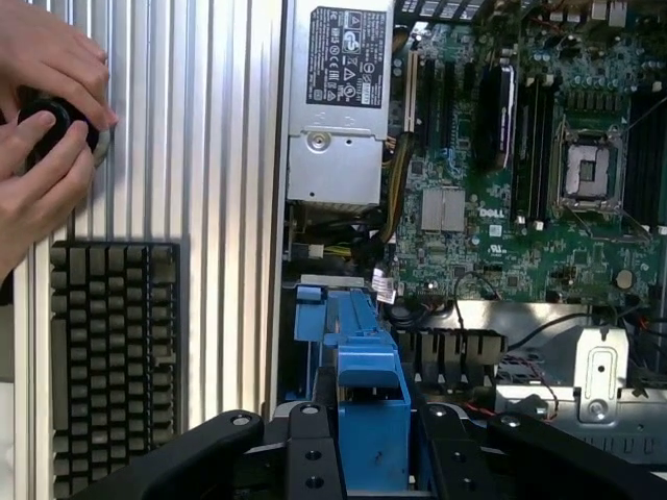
- Which sits in front relative to the camera, the point at (499, 428) or the keyboard at pixel (115, 354)?
- Pretty sure it's the point at (499, 428).
- What depth would a depth sensor at the camera report for the point at (591, 43), in centimeters?
- It's 42.8 centimetres away.
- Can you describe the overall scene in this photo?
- An opened Dell computer with its green circuit board exposed lies beside a ridged metallic surface. A dark keyboard rests on that surface, and a person's hands hold a round black object above it. Black gripper parts reach in from the bottom near a bright blue plastic piece.
- Does the camera see the point at (474, 118) at a greater distance than the point at pixel (370, 391)?
- Yep.
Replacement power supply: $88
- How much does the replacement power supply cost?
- $88
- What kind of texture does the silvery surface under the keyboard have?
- Parallel ridges or grooves
- how far is it the keyboard at pixel (115, 354) to the point at (324, 93)
Report lengths in centimeters.
- Looks like 32.9 centimetres.
